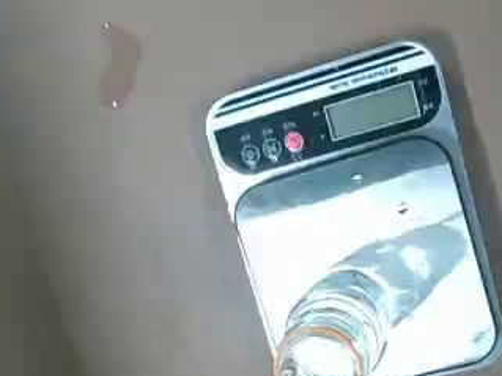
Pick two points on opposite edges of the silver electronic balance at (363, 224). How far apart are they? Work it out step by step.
True size ≈ 14.1 cm
Opposite edges: (245, 257), (471, 195)
Size in the image = sqrt((471 - 245)^2 + (257 - 195)^2) = 234 px
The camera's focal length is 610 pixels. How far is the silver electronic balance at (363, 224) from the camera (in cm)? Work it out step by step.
Distance from the camera = focal length * true size / size in the image = 610 * 14.1 / 234 = 36.8 cm
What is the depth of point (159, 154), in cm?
41.1
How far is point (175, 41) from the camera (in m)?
0.393
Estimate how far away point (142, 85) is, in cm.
40.3
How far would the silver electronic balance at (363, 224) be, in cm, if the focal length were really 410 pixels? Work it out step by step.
Distance from the camera = focal length * true size / size in the image = 410 * 14.1 / 234 = 24.7 cm
